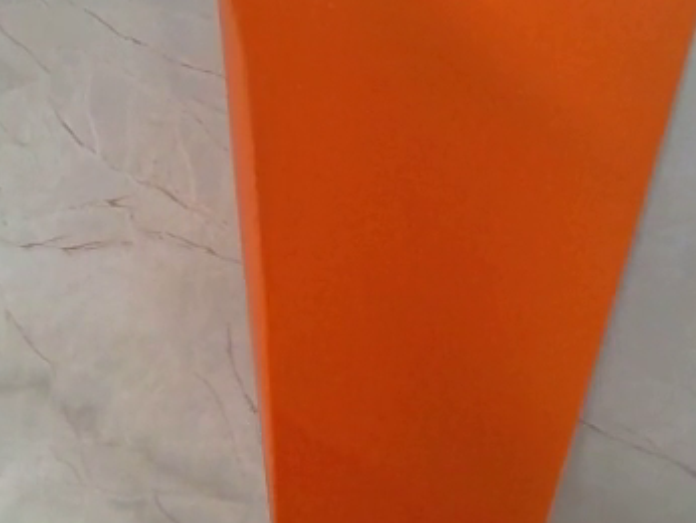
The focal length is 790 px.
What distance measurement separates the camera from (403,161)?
0.466ft

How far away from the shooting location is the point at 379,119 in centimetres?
14.5

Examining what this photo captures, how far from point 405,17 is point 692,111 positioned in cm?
5.3

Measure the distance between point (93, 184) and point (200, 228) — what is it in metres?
0.03

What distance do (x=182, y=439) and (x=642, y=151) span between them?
9.2cm

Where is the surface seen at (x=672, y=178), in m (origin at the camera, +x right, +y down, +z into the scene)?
(0.053, -0.014, 0.137)

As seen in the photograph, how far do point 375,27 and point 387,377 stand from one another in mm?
67

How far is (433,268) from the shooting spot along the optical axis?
13.5 centimetres

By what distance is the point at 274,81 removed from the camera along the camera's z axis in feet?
0.49

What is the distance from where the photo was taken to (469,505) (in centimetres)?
12.2

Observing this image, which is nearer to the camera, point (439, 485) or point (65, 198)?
point (439, 485)

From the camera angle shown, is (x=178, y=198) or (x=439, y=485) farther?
(x=178, y=198)

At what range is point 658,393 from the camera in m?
0.13

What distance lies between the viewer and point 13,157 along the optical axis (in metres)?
0.15

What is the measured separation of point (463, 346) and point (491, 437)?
0.01 metres

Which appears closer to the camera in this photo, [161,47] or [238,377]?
[238,377]

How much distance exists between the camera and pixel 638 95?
142 millimetres

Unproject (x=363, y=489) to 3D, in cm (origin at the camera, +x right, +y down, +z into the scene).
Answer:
(0.2, 3.6, 12.4)

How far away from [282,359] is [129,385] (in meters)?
0.03

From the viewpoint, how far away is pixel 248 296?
0.14m

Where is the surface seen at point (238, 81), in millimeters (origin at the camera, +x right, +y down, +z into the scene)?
(-21, -35, 153)
